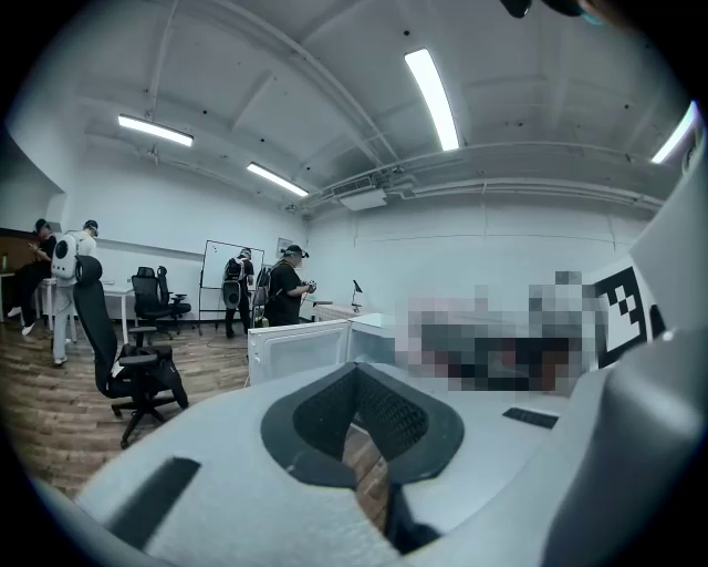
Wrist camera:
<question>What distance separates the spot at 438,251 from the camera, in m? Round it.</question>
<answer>2.7m.</answer>
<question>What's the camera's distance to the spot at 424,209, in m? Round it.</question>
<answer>2.9m.</answer>
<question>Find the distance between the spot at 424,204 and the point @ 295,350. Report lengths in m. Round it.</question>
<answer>3.4m.</answer>
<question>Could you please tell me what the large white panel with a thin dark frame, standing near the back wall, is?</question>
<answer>A whiteboard</answer>
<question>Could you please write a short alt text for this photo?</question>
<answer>A fisheye view past a gripper shows several people standing in a bright room with a wooden floor.</answer>
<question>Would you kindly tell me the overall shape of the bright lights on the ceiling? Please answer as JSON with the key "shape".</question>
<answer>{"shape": "long rectangle"}</answer>
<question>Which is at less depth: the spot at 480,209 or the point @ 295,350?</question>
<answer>The point @ 295,350.</answer>
